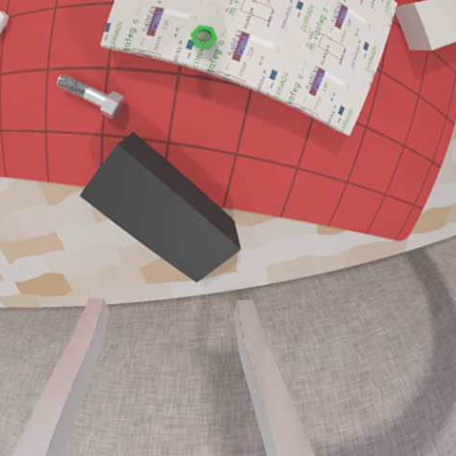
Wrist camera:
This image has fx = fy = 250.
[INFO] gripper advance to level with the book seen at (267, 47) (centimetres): 12
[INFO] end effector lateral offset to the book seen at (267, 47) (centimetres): 6 to the right
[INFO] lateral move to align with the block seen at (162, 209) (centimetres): 1 to the left
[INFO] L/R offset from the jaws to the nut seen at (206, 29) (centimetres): 2 to the right
